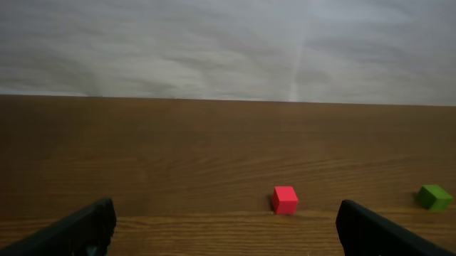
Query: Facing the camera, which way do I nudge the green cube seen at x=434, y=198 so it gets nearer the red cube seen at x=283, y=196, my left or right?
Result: right
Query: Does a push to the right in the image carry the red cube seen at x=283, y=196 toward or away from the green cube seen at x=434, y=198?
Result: toward
